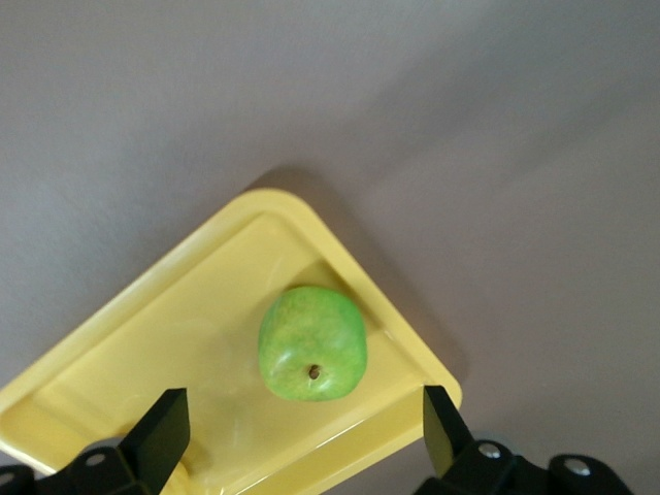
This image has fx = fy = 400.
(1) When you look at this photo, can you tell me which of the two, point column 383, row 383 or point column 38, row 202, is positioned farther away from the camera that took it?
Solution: point column 383, row 383
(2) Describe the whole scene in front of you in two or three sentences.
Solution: A green apple sits in a shallow yellow tray with rounded corners, which rests on a plain grey surface. Two black gripper fingers reach in from the bottom of the view.
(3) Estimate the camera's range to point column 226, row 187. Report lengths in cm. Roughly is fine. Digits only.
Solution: 28
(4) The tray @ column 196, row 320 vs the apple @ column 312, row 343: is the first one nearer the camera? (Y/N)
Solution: N
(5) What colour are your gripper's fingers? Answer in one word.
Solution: Black
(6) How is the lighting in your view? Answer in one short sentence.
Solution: The lighting is somewhat dim and soft, with faint shadows on the surface.
